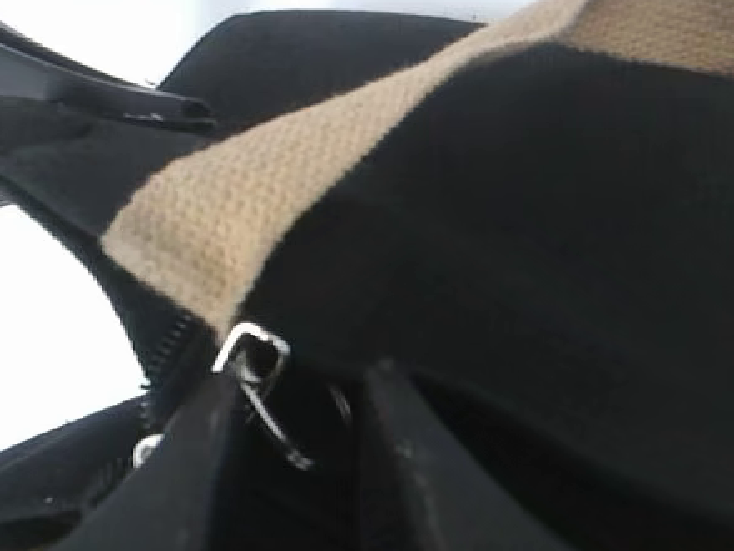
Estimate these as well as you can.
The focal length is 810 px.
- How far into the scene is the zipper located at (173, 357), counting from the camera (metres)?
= 0.105
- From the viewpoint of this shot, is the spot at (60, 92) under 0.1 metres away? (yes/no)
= No
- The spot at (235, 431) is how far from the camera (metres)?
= 0.101
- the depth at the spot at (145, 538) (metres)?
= 0.076
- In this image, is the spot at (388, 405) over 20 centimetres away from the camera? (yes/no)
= No
